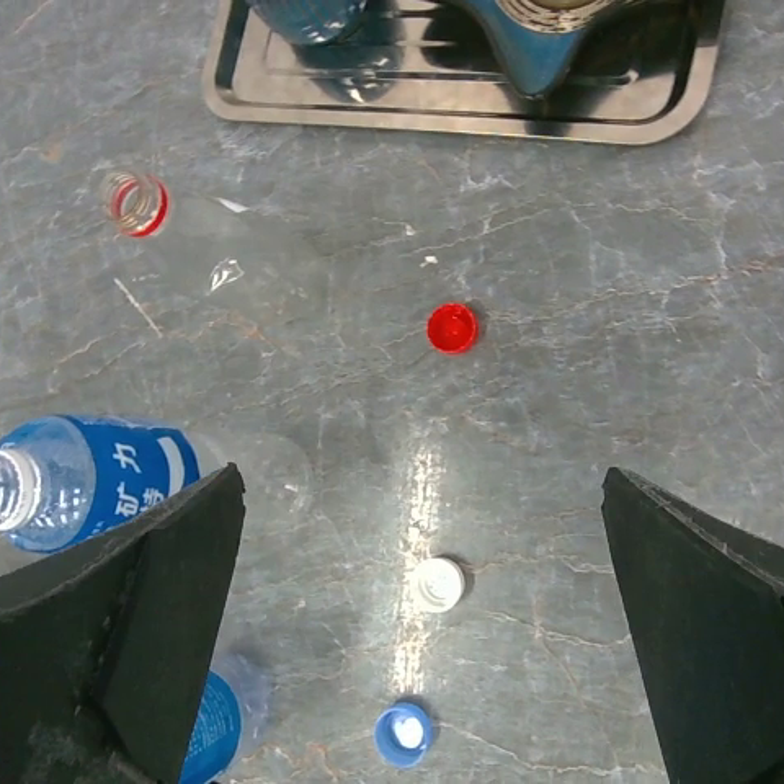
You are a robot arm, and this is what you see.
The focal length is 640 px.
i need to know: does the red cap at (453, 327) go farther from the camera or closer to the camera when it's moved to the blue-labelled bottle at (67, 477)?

Closer

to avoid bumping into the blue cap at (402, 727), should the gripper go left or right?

Right

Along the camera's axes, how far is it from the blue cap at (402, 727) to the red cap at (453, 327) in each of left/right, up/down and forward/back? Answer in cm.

Right: 3.0 cm; up: 23.8 cm; forward: 1.3 cm

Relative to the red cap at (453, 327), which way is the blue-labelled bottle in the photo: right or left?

Left

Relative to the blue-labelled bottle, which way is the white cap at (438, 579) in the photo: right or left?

Right

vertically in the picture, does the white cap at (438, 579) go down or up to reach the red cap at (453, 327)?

Up

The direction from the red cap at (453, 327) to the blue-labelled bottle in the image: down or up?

Down

